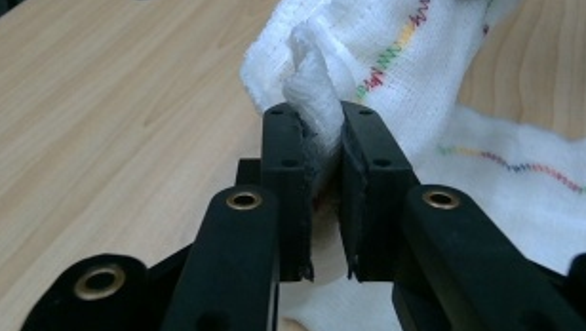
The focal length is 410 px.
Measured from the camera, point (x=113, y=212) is 8.3 in away.
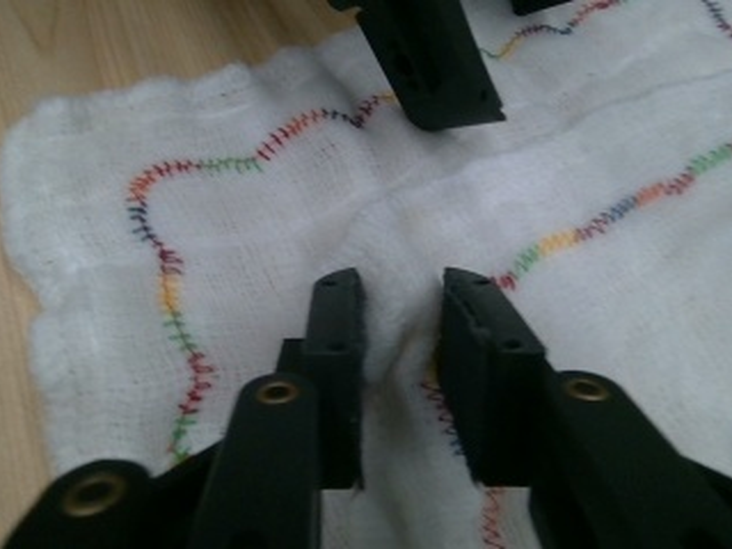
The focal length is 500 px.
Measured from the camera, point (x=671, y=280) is 4.4 in away.
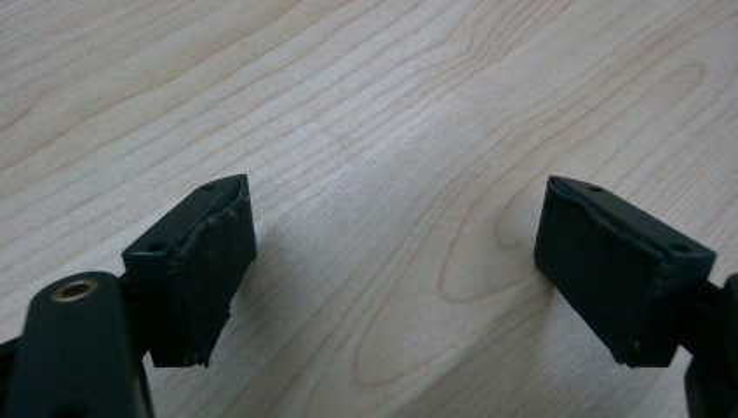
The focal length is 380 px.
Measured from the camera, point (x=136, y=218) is 4.2 in away.
